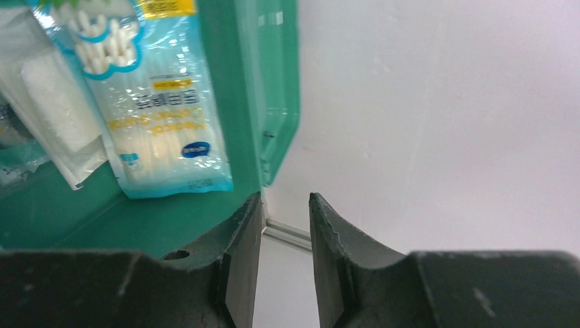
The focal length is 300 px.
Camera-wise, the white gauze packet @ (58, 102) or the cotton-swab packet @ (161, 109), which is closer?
white gauze packet
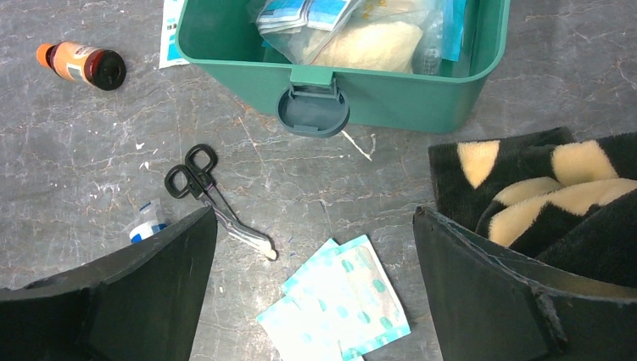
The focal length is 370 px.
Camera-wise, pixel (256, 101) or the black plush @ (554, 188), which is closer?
black plush @ (554, 188)
